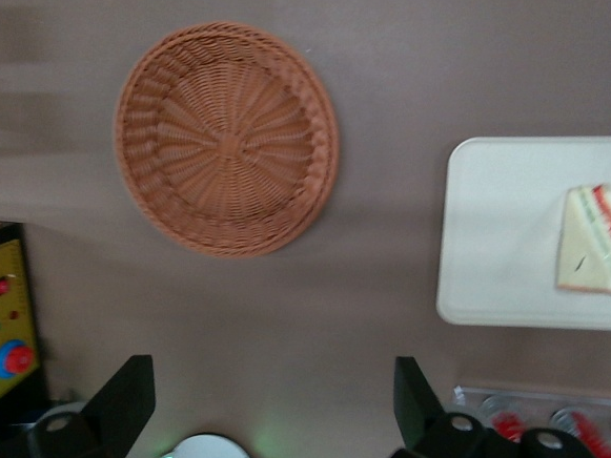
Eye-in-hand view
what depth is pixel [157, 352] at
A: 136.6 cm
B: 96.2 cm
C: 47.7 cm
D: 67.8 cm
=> D
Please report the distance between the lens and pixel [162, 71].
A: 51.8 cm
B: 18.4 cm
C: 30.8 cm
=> A
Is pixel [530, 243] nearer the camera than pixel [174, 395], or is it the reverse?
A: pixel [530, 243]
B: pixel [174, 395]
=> A
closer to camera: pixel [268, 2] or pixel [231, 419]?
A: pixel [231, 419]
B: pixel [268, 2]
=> B
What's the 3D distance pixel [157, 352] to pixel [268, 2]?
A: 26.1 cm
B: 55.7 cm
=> B
